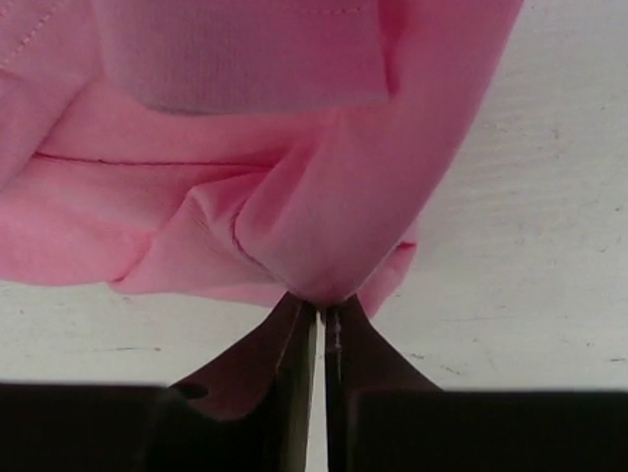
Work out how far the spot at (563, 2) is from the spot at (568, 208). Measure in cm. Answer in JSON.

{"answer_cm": 6.4}

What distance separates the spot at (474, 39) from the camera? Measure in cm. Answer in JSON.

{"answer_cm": 11.5}

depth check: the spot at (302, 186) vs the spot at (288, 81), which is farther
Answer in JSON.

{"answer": "spot at (302, 186)"}

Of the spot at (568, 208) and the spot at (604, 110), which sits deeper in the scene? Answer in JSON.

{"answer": "spot at (568, 208)"}

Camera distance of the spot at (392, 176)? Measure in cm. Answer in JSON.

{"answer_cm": 13.3}

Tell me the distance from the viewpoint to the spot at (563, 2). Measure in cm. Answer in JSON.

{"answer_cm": 11.5}

